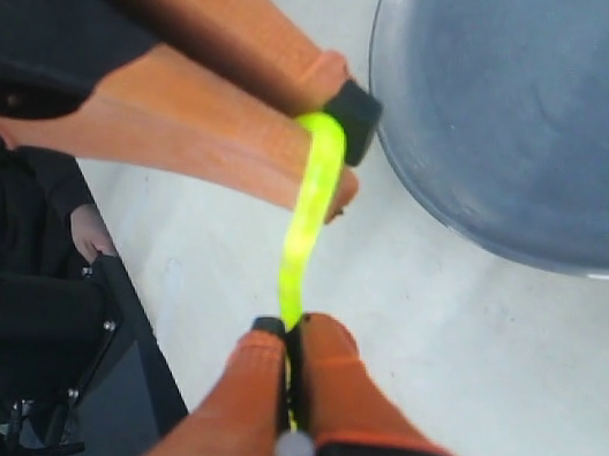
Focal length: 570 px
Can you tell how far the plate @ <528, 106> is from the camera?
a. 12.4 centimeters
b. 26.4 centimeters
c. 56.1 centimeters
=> b. 26.4 centimeters
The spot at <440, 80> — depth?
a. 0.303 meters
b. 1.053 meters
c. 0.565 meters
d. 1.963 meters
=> a. 0.303 meters
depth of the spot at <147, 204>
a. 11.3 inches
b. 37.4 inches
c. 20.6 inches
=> c. 20.6 inches
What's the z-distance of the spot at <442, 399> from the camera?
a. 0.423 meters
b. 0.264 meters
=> b. 0.264 meters
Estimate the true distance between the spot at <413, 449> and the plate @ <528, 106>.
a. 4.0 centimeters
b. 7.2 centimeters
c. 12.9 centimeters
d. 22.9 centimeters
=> d. 22.9 centimeters
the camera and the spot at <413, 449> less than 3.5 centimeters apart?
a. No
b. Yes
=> a. No
